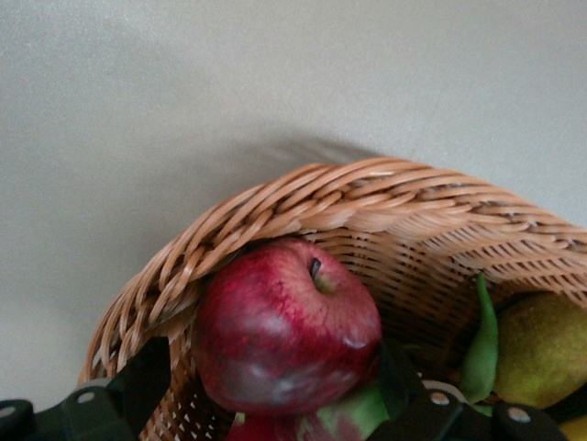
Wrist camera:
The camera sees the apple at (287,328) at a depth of 0.130 meters.
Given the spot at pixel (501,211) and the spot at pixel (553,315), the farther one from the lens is the spot at pixel (553,315).
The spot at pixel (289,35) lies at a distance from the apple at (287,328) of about 0.136 meters.
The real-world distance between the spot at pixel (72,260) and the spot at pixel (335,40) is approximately 0.176 meters.
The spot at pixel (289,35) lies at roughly 0.171 meters from the camera.
